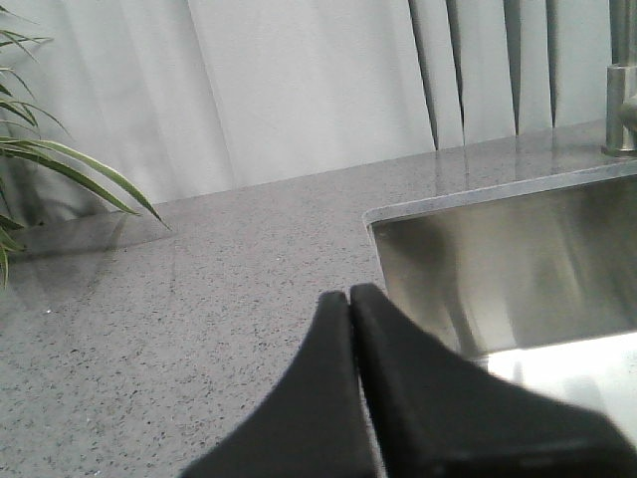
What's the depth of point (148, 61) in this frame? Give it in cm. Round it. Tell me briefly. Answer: About 62 centimeters.
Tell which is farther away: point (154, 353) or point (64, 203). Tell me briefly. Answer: Point (64, 203) is the farther one.
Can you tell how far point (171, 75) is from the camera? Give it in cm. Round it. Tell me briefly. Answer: 62 centimeters from the camera.
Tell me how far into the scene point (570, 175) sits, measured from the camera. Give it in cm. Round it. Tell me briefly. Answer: I'd say 52 centimeters.
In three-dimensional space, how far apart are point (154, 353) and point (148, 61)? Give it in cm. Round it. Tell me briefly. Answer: Around 41 centimeters.
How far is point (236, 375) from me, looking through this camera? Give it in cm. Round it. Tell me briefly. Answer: 31 centimeters.
